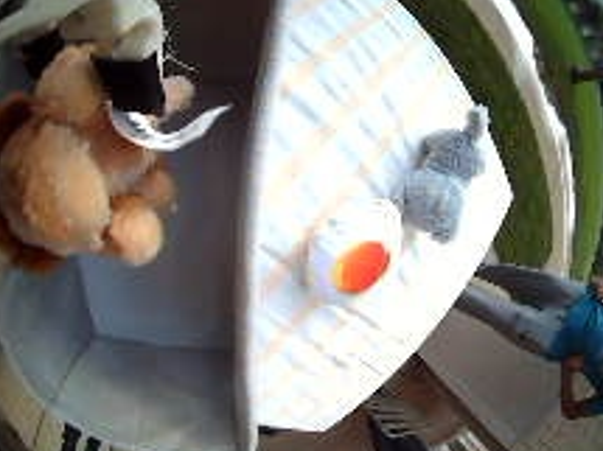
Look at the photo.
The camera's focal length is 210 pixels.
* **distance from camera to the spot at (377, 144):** 23.9 centimetres
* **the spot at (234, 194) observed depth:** 20.2 centimetres
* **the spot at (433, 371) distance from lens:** 132.6 centimetres
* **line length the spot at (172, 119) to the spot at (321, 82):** 16.2 centimetres
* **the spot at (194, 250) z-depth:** 20.8 centimetres
